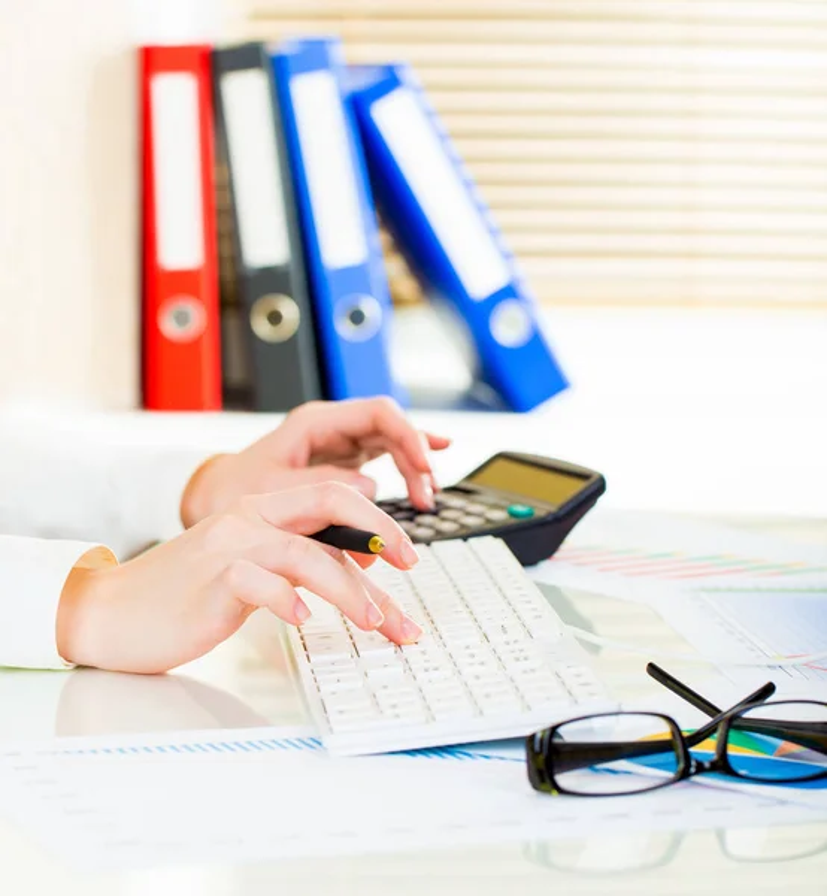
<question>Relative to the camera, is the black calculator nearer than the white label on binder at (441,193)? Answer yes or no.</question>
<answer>yes</answer>
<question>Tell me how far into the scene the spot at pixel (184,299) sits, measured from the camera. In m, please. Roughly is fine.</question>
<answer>1.7</answer>
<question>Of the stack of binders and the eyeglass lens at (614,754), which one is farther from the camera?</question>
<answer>stack of binders</answer>
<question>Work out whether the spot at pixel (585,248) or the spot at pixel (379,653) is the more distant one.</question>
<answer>spot at pixel (585,248)</answer>
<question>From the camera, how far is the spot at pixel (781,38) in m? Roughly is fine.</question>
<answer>2.1</answer>
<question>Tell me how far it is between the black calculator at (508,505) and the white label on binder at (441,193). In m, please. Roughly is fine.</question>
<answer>0.7</answer>
